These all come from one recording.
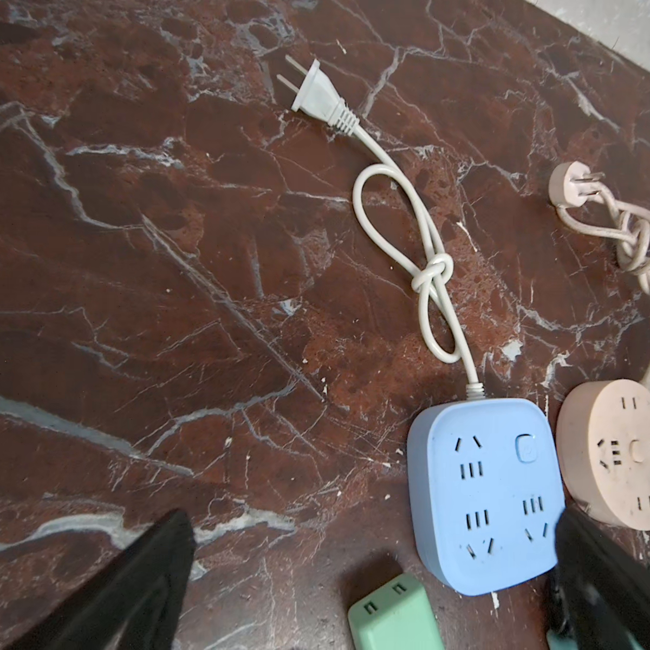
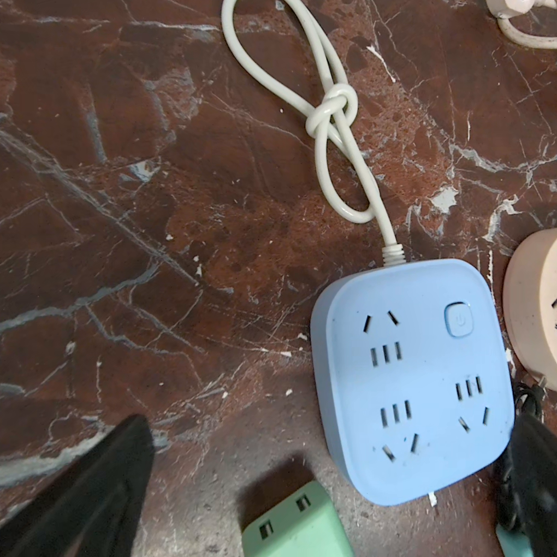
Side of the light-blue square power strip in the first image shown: right.
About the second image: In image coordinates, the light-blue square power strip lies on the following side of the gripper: right.
